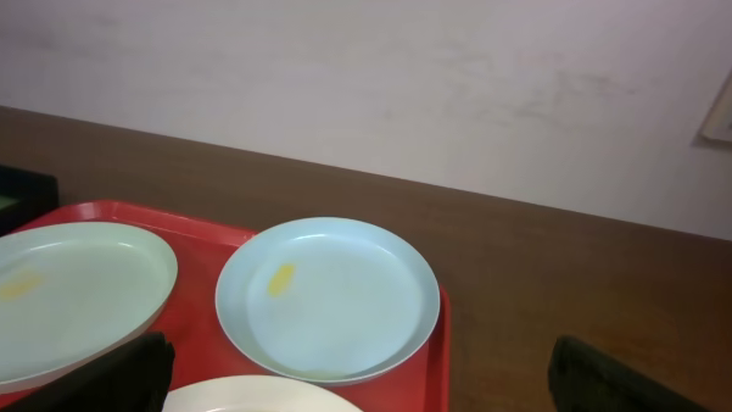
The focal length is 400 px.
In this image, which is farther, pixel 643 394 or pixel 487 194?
pixel 487 194

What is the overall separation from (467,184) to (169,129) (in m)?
0.50

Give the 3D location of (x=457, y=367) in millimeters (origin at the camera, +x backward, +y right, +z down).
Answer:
(-312, 72, 127)

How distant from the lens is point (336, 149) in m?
0.63

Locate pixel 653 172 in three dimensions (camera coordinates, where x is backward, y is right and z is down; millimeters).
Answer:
(-562, 406, -47)

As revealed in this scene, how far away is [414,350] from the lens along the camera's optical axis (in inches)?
11.70

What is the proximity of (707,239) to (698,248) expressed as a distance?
45 millimetres

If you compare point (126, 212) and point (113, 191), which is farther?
point (113, 191)

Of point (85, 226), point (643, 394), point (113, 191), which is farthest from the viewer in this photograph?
point (113, 191)

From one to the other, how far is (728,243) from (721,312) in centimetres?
21.5

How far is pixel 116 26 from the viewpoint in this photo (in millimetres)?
602

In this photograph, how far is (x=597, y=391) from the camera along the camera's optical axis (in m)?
0.08

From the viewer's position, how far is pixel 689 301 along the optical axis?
1.424 feet

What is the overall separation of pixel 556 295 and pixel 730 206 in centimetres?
36.4

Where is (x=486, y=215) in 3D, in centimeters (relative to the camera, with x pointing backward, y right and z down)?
(-55.8, 16.9, 1.3)

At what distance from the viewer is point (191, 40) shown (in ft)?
1.94

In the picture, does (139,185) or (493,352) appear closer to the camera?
(493,352)

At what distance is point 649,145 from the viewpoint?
547 millimetres

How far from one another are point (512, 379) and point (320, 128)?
0.44 m

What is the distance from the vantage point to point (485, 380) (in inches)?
11.98

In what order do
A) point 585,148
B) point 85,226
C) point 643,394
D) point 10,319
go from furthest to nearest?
point 585,148 → point 85,226 → point 10,319 → point 643,394

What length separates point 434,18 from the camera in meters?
0.53

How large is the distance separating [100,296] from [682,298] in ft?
1.91
